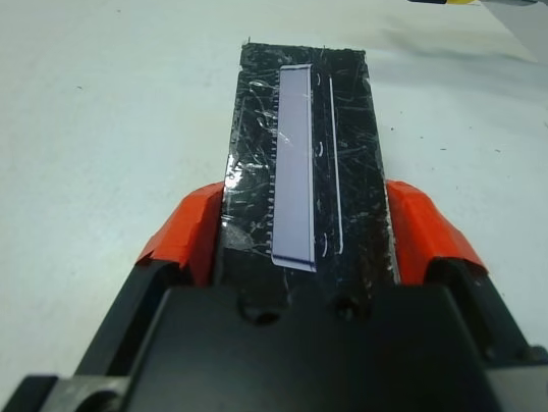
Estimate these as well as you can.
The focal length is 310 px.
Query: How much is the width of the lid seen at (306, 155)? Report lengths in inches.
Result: 2.3 in
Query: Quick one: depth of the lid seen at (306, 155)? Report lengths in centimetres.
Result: 11.8 cm
